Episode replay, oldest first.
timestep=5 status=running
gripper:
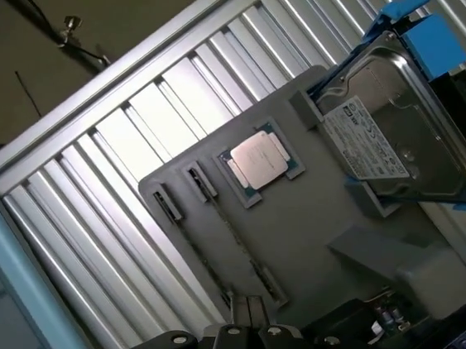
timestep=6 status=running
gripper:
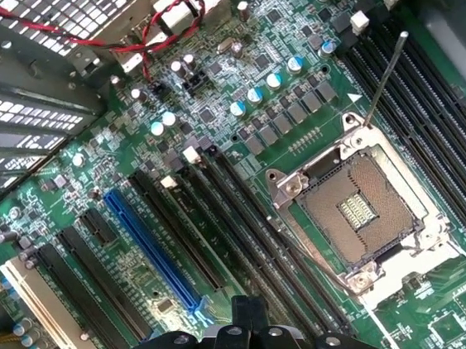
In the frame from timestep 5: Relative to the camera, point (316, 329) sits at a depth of 25.9 cm.
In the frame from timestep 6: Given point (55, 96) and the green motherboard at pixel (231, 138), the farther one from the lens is the green motherboard at pixel (231, 138).
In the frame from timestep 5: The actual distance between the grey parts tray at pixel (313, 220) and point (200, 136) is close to 13.1 cm.
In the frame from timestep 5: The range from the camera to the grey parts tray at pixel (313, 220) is 30.1 cm.
